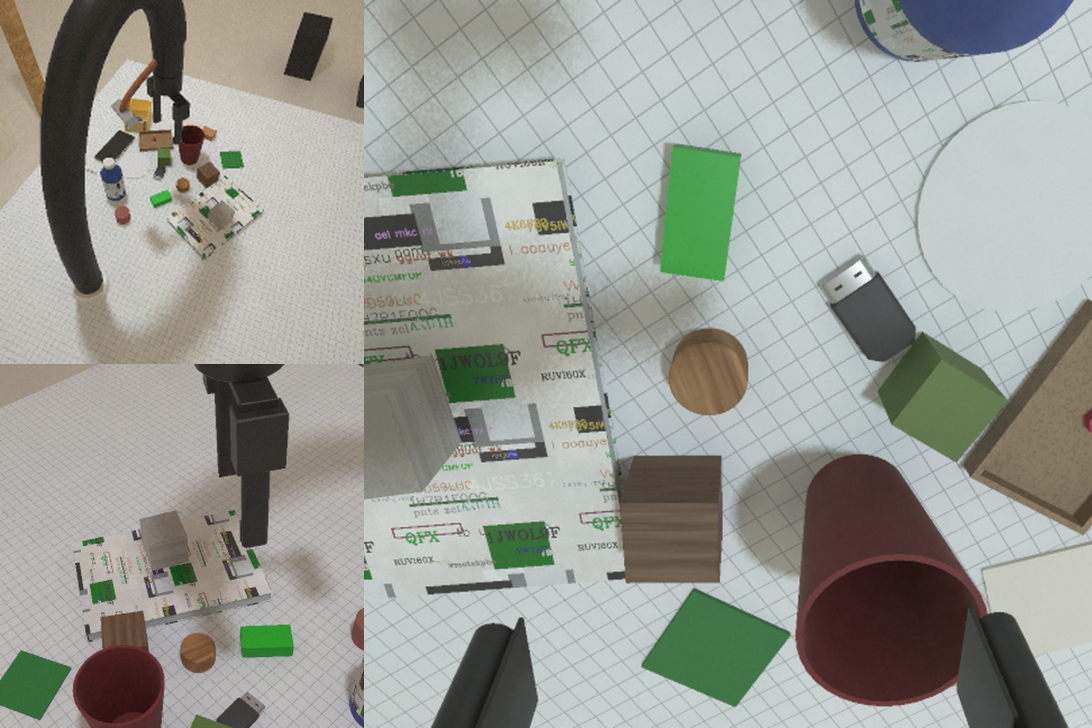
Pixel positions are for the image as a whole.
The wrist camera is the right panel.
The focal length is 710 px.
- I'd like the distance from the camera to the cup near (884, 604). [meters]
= 0.363
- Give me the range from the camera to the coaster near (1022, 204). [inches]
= 13.1
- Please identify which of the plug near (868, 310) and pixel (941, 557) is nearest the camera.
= pixel (941, 557)
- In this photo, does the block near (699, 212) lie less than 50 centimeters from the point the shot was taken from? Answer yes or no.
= Yes
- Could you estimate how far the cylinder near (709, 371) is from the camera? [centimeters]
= 34.8
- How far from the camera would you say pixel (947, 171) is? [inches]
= 12.9
